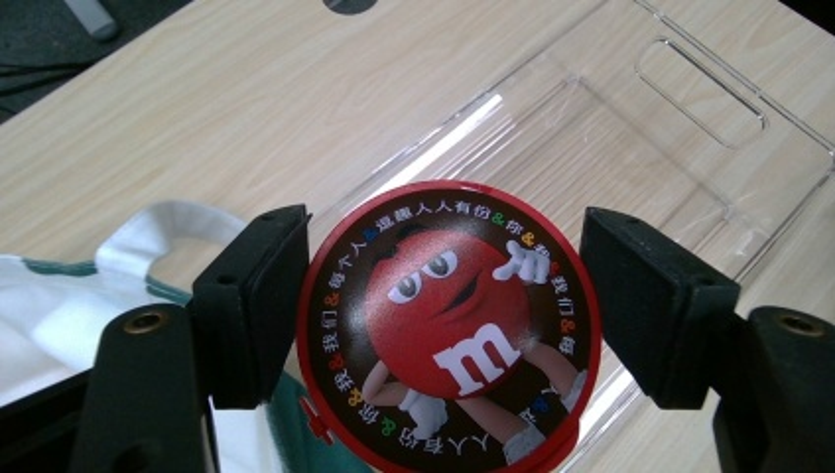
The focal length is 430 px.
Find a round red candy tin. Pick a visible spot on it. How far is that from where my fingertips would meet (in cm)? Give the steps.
Where the fingertips would meet: at (455, 244), depth ≈ 11.2 cm
Round red candy tin: at (449, 320), depth ≈ 7.5 cm
Ahead = object depth − fingertip depth = 7.5 − 11.2 = -3.7 cm
Right of the fingertips ≈ -0.4 cm
Down from the fingertips ≈ 1.3 cm
Distance = √(ahead² + right² + down²) = √((-3.7)² + (-0.4)² + 1.3²) = 3.9 cm
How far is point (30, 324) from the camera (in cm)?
22.3
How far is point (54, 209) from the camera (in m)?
0.296
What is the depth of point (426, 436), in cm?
7.1
